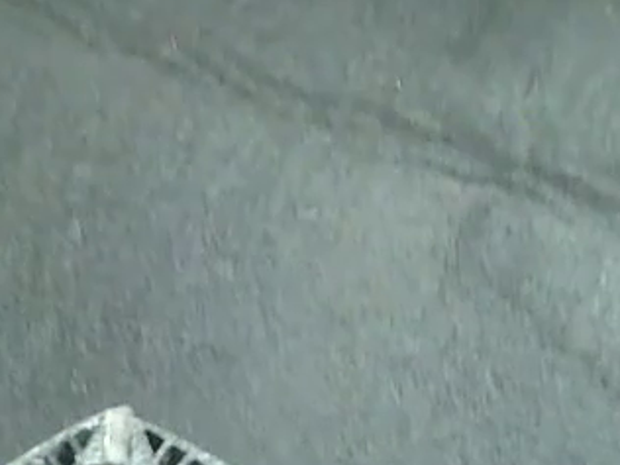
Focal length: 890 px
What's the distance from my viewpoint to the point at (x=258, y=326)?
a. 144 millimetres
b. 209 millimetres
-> b
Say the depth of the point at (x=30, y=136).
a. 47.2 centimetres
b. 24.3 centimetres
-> b
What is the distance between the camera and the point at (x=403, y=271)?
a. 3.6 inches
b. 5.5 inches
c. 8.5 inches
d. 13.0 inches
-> c
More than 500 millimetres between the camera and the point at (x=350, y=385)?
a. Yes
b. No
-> b
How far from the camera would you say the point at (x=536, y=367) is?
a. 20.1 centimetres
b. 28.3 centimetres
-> a
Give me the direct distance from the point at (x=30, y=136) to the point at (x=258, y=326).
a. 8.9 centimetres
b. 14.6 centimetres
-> a
